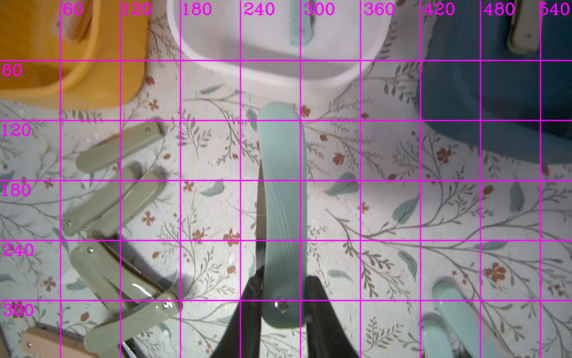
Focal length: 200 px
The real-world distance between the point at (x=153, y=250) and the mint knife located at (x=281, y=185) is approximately 19.9 cm.
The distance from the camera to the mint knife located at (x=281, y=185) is 9.1 cm.
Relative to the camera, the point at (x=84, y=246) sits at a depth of 20.2 cm.
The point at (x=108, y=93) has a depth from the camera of 19.2 cm.
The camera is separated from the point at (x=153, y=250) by 21.4 cm.
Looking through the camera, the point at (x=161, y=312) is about 19.0 cm away.
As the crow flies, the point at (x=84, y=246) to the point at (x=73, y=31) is 21.3 cm.
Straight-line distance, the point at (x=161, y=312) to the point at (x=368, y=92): 28.3 cm.
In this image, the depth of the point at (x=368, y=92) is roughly 20.0 cm.
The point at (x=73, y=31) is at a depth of 21.5 cm.
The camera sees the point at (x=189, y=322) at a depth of 20.6 cm.
